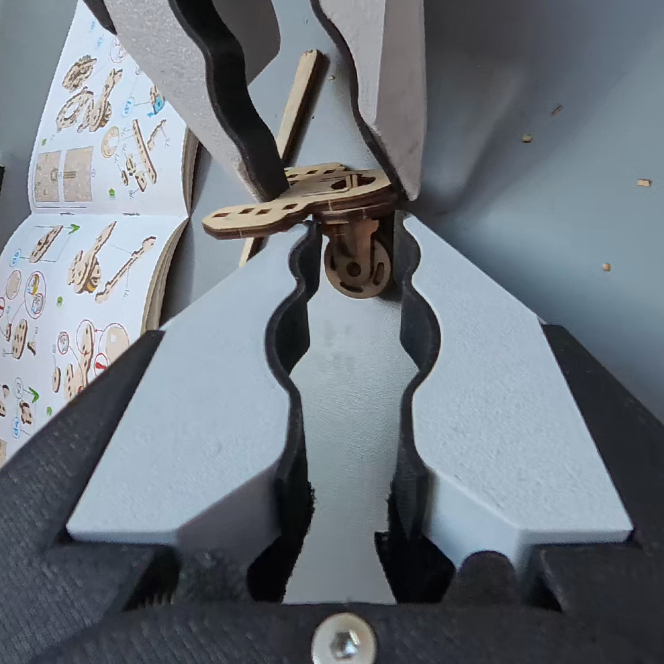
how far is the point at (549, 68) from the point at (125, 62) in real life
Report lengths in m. 0.207
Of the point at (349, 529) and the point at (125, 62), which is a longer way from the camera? point at (125, 62)
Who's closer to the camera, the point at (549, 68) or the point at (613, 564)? point at (613, 564)
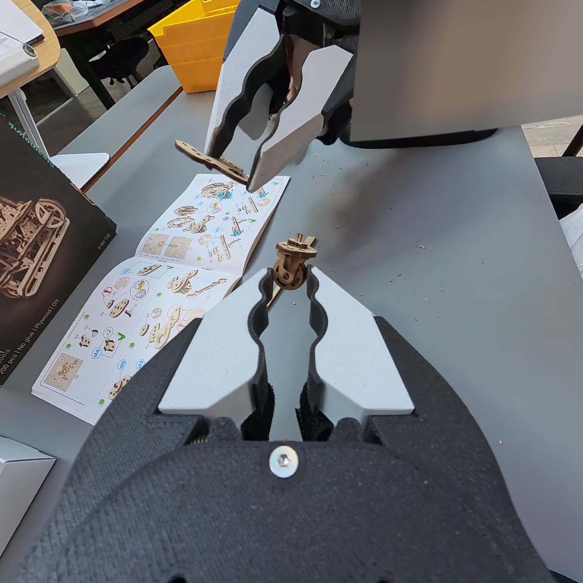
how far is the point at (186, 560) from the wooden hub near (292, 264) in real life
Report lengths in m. 0.112
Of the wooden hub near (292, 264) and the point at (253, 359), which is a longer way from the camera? wooden hub near (292, 264)
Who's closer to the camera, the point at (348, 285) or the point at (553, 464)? point at (553, 464)
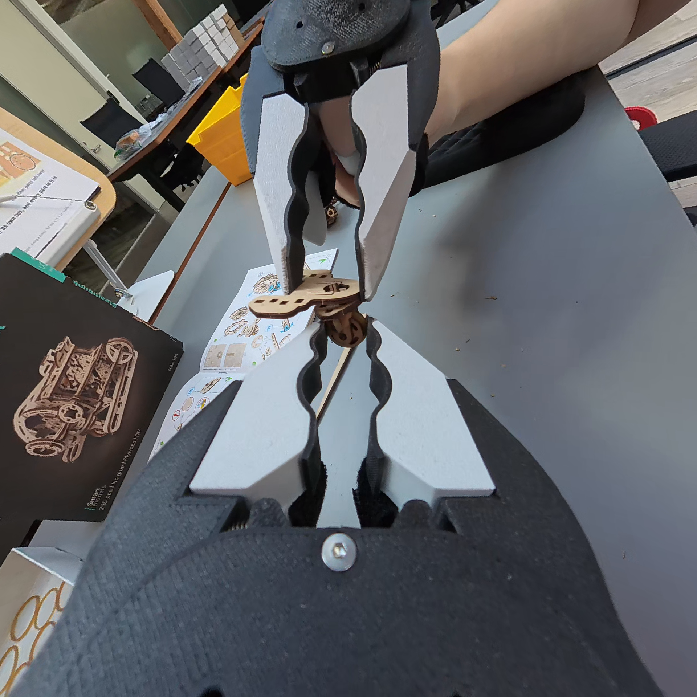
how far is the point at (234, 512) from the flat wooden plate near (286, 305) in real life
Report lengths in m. 0.085
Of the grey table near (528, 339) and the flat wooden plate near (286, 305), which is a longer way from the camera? grey table
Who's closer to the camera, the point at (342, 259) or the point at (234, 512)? point at (234, 512)
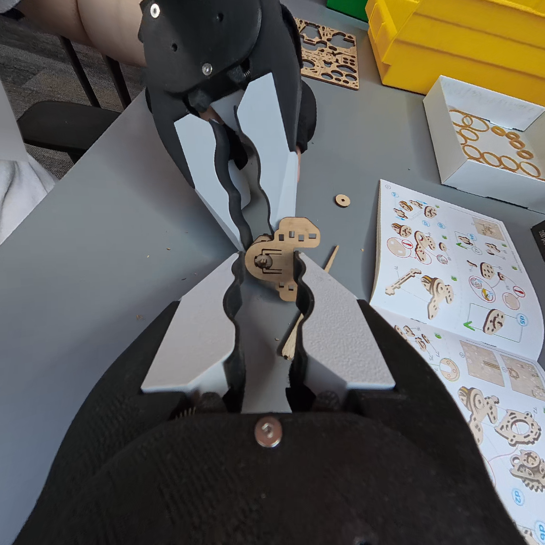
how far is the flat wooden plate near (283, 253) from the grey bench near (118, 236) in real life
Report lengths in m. 0.128
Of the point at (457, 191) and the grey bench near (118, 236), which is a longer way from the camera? point at (457, 191)
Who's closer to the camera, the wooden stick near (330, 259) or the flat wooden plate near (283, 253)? flat wooden plate
